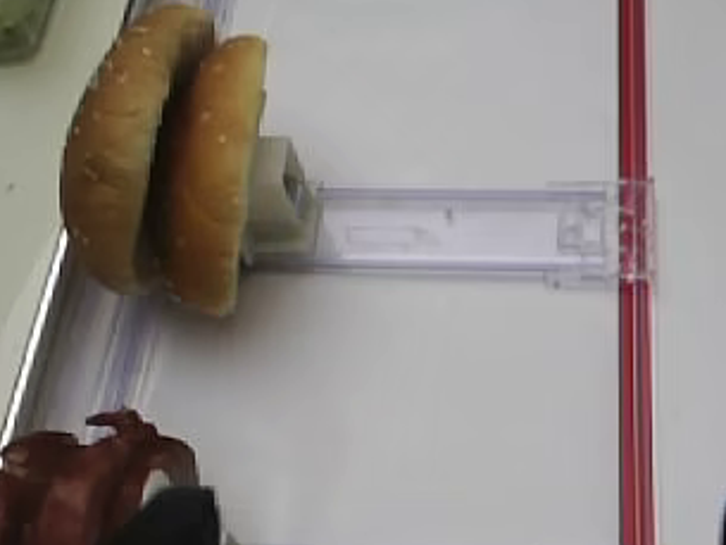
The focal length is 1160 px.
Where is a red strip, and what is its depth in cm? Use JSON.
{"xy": [639, 508], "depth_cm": 34.0}
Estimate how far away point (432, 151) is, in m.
0.41
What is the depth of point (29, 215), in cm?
40.9
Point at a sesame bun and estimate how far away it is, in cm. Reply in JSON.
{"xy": [151, 58], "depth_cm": 32.7}
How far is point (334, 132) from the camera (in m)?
0.42
